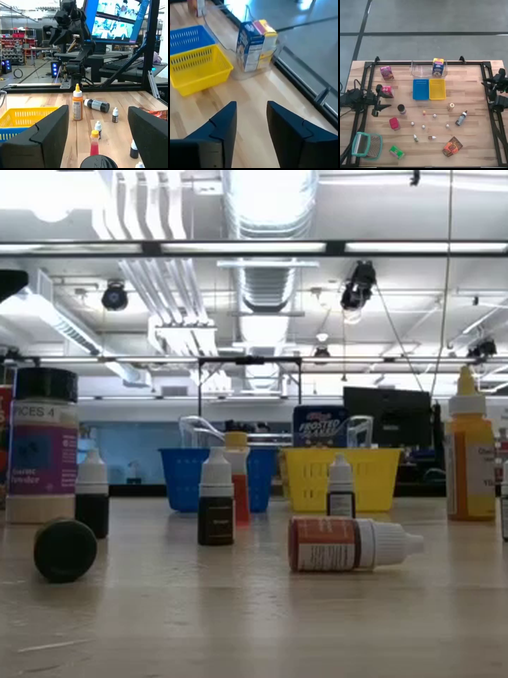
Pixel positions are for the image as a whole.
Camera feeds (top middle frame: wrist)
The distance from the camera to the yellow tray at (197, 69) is 44.6 centimetres.
